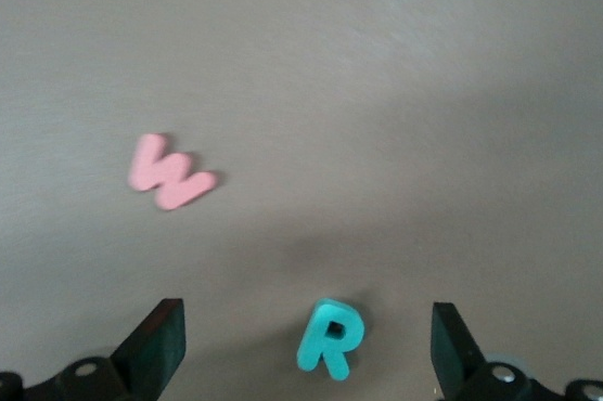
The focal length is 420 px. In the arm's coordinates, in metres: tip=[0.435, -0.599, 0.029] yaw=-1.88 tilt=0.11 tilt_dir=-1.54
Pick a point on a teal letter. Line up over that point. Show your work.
Teal letter: at (335, 330)
Where the gripper would land: (305, 290)
Offset right in the picture ≈ 0.014 m
Offset up in the picture ≈ -0.020 m
Picture right, in the arm's axes = (cos(yaw), sin(yaw)) = (cos(-1.88), sin(-1.88)) = (-0.304, -0.953)
Picture up, in the arm's axes = (-sin(yaw), cos(yaw)) = (0.953, -0.304)
Move = offset right * picture right + offset up * picture up = 0.014 * (-0.304, -0.953) + (-0.020) * (0.953, -0.304) = (-0.023, -0.007) m
Goal = tip + move = (0.435, -0.599) + (-0.023, -0.007) = (0.412, -0.606) m
Length of the move = sqrt((-0.023)^2 + (-0.007)^2) = 0.024 m
Already lined up (within 0.02 m)? 0.024 >= 0.02, so no
